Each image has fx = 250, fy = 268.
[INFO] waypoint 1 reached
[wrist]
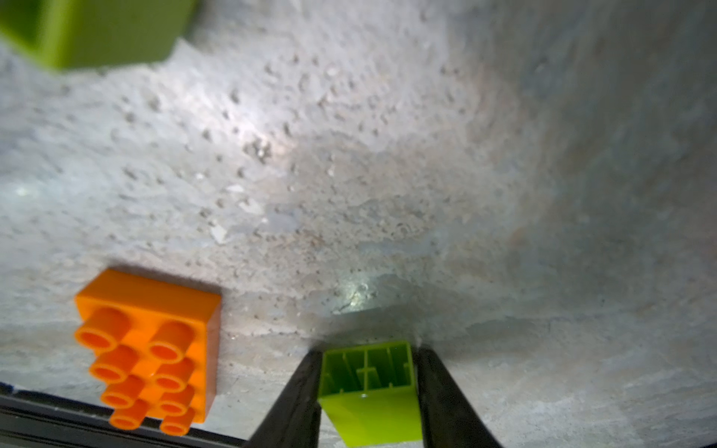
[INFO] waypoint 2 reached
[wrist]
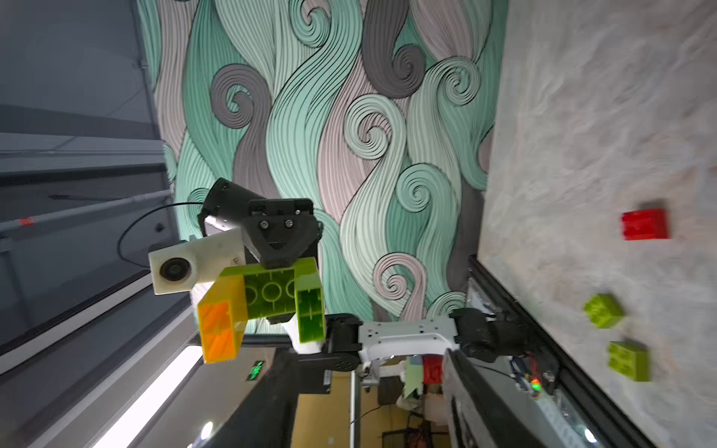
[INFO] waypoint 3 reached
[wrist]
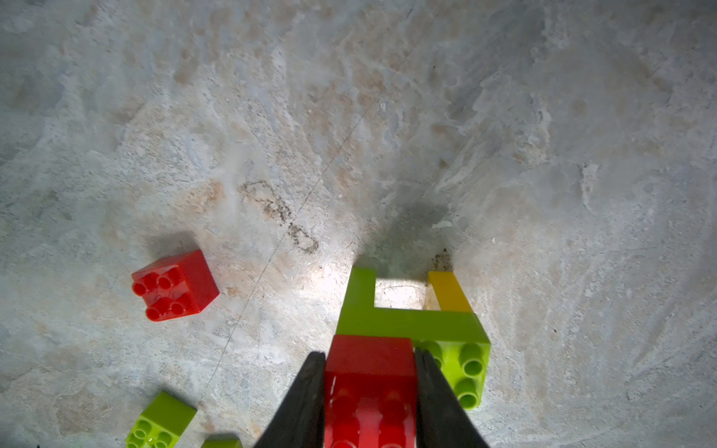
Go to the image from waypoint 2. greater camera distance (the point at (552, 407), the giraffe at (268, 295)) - the point at (552, 407)
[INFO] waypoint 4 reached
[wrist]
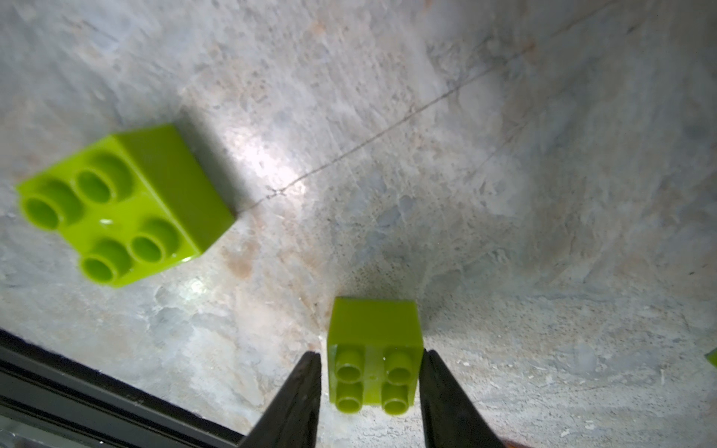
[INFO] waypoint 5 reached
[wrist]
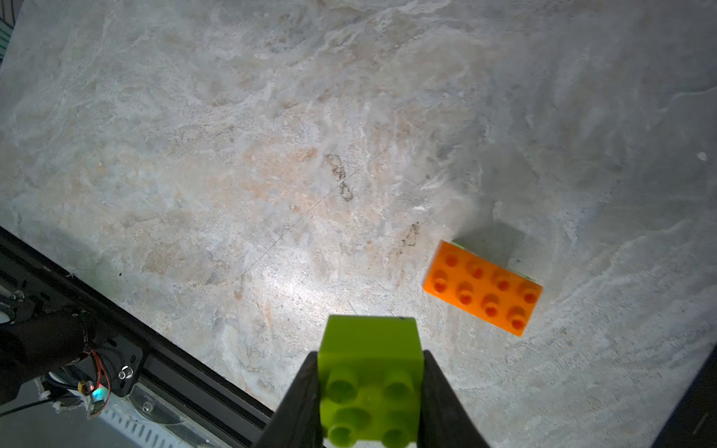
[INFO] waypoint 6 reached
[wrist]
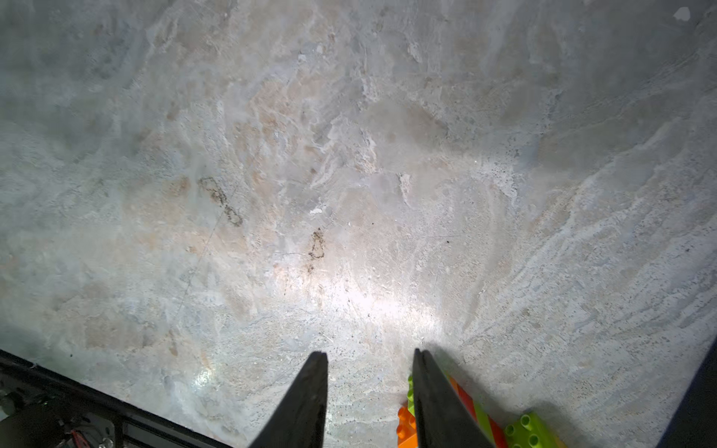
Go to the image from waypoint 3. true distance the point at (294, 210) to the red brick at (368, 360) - 10.0cm
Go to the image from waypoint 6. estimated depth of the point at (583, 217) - 18.6cm
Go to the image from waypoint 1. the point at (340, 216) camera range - 6.2cm
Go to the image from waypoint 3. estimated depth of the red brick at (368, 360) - 7.5cm
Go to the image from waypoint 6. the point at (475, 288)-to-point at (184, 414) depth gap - 9.4cm
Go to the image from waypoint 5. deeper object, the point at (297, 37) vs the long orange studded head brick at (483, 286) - the point at (297, 37)
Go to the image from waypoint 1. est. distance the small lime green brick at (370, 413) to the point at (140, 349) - 7.1cm
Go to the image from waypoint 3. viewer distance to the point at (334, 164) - 14.5cm
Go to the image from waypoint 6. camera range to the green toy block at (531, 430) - 21.1cm
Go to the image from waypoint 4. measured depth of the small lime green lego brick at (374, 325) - 8.8cm
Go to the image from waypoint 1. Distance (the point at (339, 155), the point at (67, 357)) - 12.2cm
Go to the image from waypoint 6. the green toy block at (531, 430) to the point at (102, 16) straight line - 49.8cm
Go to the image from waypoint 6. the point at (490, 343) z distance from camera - 21.6cm
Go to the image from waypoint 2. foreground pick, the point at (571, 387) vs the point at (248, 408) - the point at (248, 408)
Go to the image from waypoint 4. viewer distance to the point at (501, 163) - 7.6cm
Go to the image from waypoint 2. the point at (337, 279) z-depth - 83.7cm
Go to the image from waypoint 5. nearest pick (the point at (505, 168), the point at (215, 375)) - the point at (505, 168)
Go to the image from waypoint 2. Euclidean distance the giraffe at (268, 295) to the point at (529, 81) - 60.7cm
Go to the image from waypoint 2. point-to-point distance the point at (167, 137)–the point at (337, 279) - 64.4cm
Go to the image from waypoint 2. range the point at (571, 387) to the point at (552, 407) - 7.3cm
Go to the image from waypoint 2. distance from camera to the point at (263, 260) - 17.5cm
